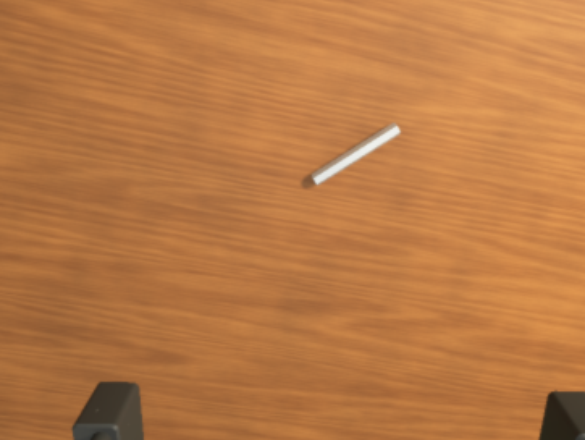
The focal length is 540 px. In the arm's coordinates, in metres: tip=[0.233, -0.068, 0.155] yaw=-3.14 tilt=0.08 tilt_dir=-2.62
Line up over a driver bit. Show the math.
Driver bit: pixel (356, 154)
Going straight down, the gripper lands at: (291, 178)
Error right in the picture ≈ 0.042 m
Error up in the picture ≈ 0.018 m
Picture right, in the arm's axes = (cos(yaw), sin(yaw)) = (cos(-3.14), sin(-3.14)) = (-1.000, -0.002)
Picture up, in the arm's axes = (-sin(yaw), cos(yaw)) = (0.002, -1.000)
Move = error right × picture right + error up × picture up = 0.042 × (-1.000, -0.002) + 0.018 × (0.002, -1.000) = (-0.042, -0.018) m
Goal = tip + move = (0.233, -0.068) + (-0.042, -0.018) = (0.191, -0.086) m
Length of the move = √((-0.042)² + (-0.018)²) = 0.046 m
Lined up already (within 0.02 m)? 0.046 ≥ 0.02, so no
